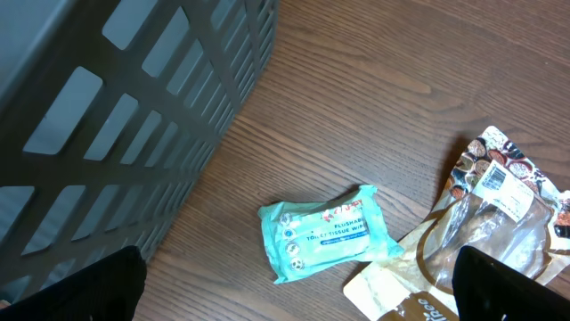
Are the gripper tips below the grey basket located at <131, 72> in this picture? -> Yes
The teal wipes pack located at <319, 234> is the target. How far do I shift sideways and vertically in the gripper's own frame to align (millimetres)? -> Right: 32 mm, down: 111 mm
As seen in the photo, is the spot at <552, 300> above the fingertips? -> No
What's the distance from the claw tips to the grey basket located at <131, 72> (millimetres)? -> 92 mm
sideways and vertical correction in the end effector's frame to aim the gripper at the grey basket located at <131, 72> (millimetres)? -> Left: 60 mm, up: 54 mm
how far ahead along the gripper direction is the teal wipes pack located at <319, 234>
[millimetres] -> 145 mm
